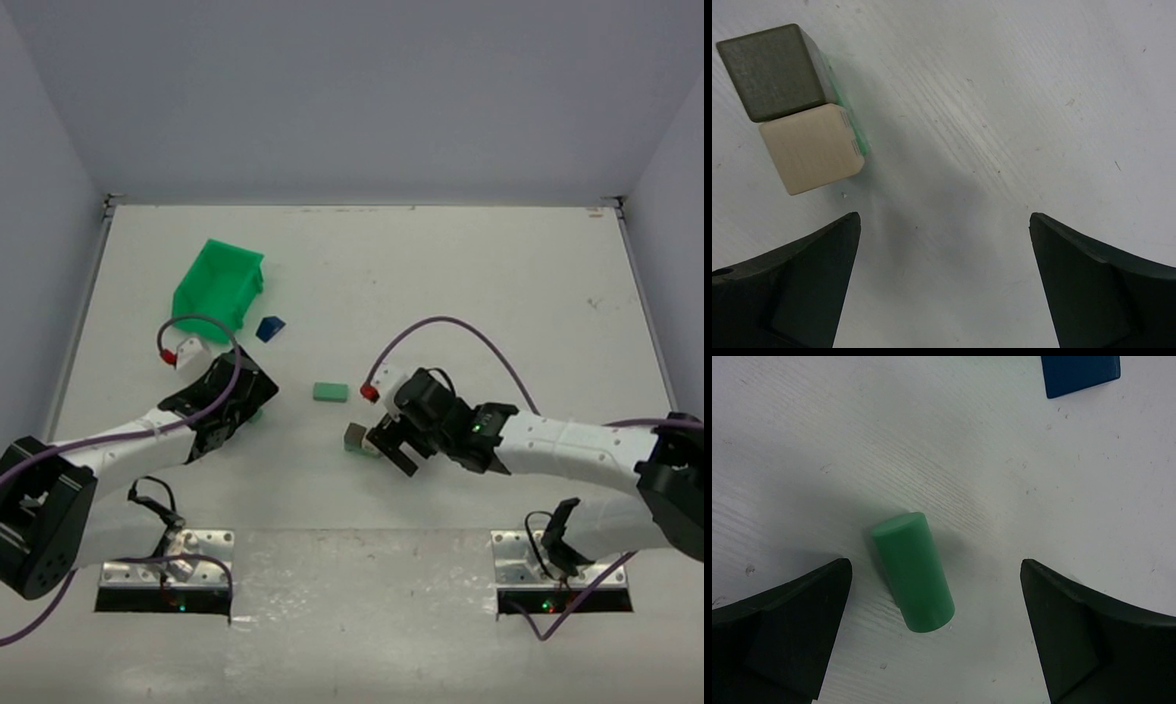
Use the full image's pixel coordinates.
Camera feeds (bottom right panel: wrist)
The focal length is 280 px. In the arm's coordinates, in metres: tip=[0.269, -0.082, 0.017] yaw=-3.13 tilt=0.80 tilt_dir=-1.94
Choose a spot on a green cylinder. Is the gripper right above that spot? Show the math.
Green cylinder: at (911, 574)
Going straight down, the gripper lands at: (932, 578)
Error right in the image ≈ -0.013 m
Error up in the image ≈ 0.005 m
Image right, in the arm's axes = (cos(yaw), sin(yaw)) = (cos(-3.13), sin(-3.13)) = (-1.000, -0.012)
Image up, in the arm's axes = (-sin(yaw), cos(yaw)) = (0.012, -1.000)
Move = error right × image right + error up × image up = -0.013 × (-1.000, -0.012) + 0.005 × (0.012, -1.000) = (0.013, -0.005) m
New position = tip + move = (0.269, -0.082) + (0.013, -0.005) = (0.282, -0.087) m
Distance to move = √(0.013² + (-0.005)²) = 0.014 m
Lined up (within 0.02 m)? 0.014 < 0.02, so yes
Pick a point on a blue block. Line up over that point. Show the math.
Blue block: at (1078, 373)
Going straight down, the gripper lands at: (932, 578)
Error right in the image ≈ 0.092 m
Error up in the image ≈ 0.118 m
Image right, in the arm's axes = (cos(yaw), sin(yaw)) = (cos(-3.13), sin(-3.13)) = (-1.000, -0.012)
Image up, in the arm's axes = (-sin(yaw), cos(yaw)) = (0.012, -1.000)
Move = error right × image right + error up × image up = 0.092 × (-1.000, -0.012) + 0.118 × (0.012, -1.000) = (-0.091, -0.119) m
New position = tip + move = (0.269, -0.082) + (-0.091, -0.119) = (0.178, -0.201) m
Distance to move = √((-0.091)² + (-0.119)²) = 0.150 m
Lined up already (within 0.02 m)? 0.150 ≥ 0.02, so no
